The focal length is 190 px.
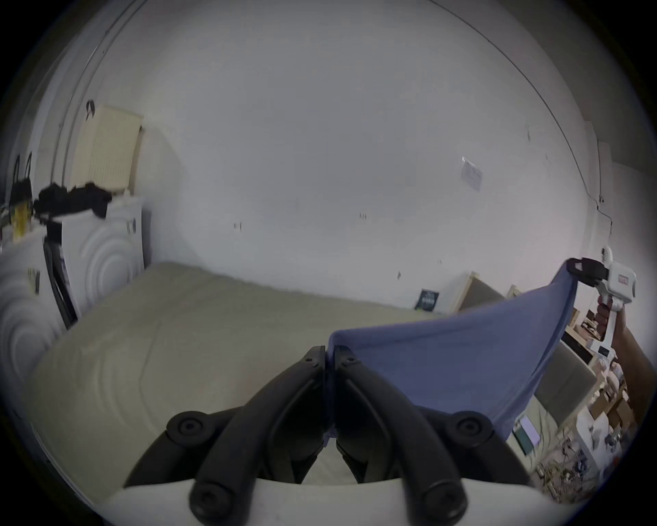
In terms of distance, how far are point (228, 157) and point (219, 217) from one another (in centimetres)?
32.6

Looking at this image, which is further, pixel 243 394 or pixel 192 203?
pixel 192 203

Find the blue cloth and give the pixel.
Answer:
[462, 362]

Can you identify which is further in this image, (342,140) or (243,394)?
(342,140)

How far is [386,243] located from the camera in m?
1.08

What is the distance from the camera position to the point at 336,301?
3.407 ft

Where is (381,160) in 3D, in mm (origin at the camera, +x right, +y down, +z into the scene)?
(277, -549, 917)

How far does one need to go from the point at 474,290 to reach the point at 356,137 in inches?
48.36

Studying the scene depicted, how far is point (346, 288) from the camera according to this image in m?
1.15

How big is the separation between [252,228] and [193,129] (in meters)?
0.69

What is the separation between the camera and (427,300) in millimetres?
1256

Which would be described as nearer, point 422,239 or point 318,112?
point 318,112

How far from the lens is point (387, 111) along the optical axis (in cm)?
81.6

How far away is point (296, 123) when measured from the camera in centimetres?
80.6

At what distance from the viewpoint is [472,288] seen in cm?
112.1

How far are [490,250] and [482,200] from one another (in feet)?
1.40

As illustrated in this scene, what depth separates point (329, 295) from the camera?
1.15 m

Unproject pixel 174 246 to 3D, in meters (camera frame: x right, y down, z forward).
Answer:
(-0.939, -0.104, 0.935)
